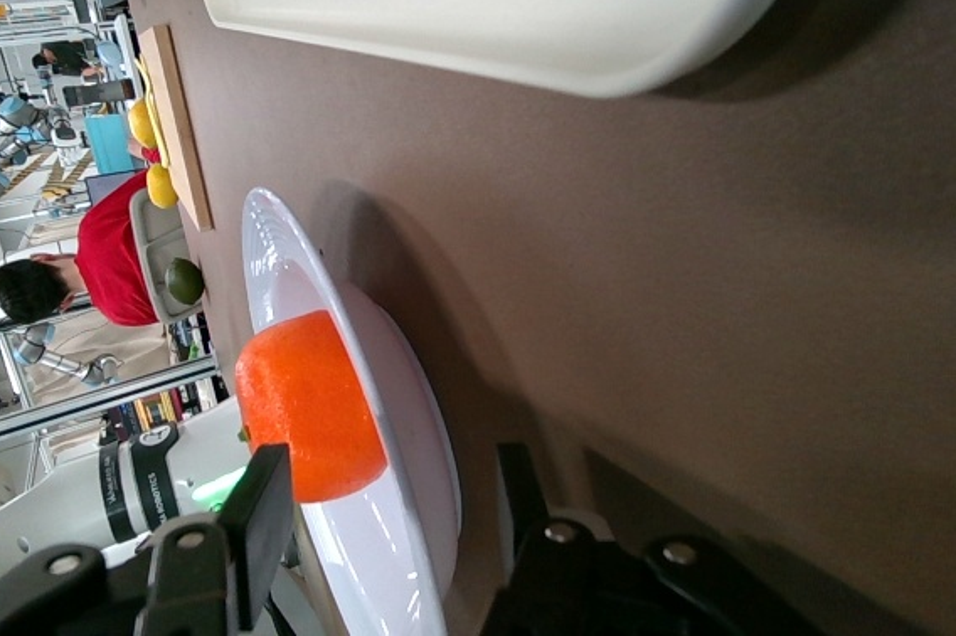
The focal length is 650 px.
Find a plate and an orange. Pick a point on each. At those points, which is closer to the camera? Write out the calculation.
Plate: pixel (384, 539), depth ≈ 29.3 cm
Orange: pixel (302, 399), depth ≈ 20.7 cm
Depths: 20.7 < 29.3
Closer to the camera: orange
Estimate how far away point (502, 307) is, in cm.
16.9
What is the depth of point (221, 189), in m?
0.626
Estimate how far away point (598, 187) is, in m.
0.124
